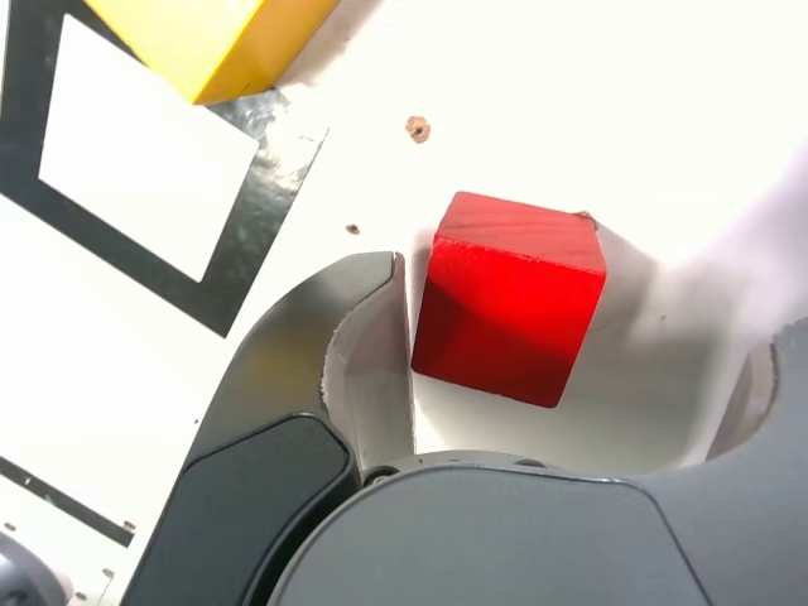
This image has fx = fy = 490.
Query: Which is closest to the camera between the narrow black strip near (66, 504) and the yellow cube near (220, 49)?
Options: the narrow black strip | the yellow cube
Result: the yellow cube
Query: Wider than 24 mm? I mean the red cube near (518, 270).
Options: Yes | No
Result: Yes
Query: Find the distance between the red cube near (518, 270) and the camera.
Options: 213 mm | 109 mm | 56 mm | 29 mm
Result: 109 mm
